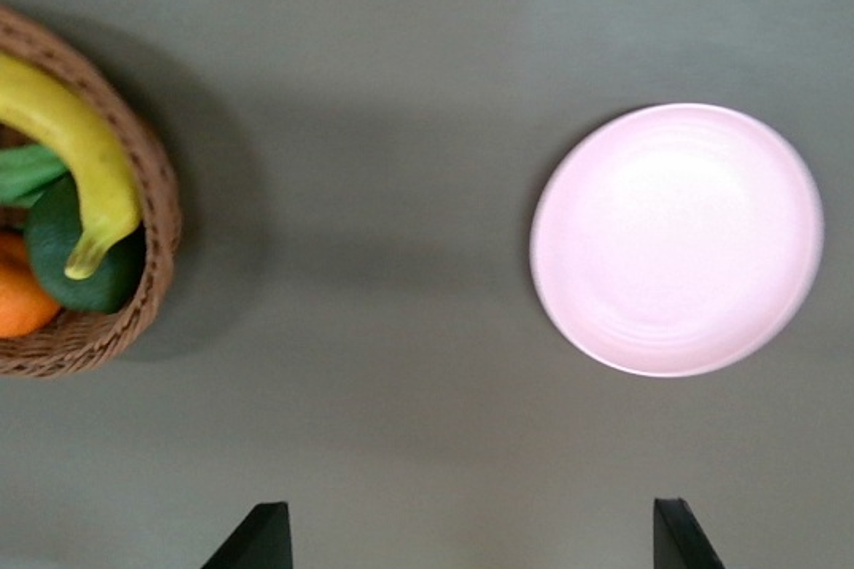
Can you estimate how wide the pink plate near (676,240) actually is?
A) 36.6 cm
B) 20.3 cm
B)
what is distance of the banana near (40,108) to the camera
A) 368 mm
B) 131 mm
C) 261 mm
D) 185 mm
A)
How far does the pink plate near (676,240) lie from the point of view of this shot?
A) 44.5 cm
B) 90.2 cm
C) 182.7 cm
A)
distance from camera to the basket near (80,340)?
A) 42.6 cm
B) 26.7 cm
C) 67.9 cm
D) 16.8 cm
A)
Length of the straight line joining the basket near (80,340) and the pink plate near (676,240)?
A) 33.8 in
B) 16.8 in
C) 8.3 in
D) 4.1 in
B)
